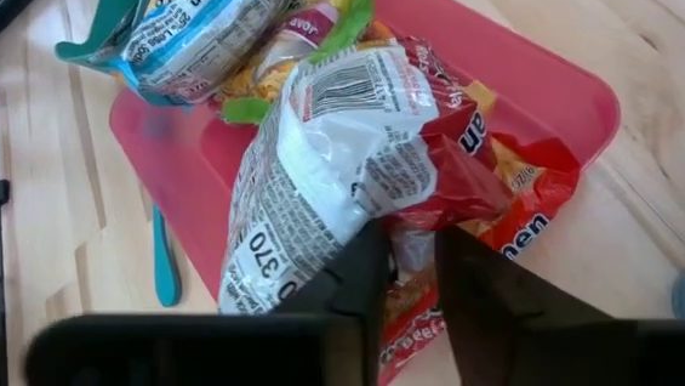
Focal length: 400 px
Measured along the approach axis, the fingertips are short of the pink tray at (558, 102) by 61 millimetres.
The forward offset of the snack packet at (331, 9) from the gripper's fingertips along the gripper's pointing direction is 117 millimetres.
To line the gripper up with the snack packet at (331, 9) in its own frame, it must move 62 millimetres up.
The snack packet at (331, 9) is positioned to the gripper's left.
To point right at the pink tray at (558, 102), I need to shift 62 millimetres right and 26 millimetres up.
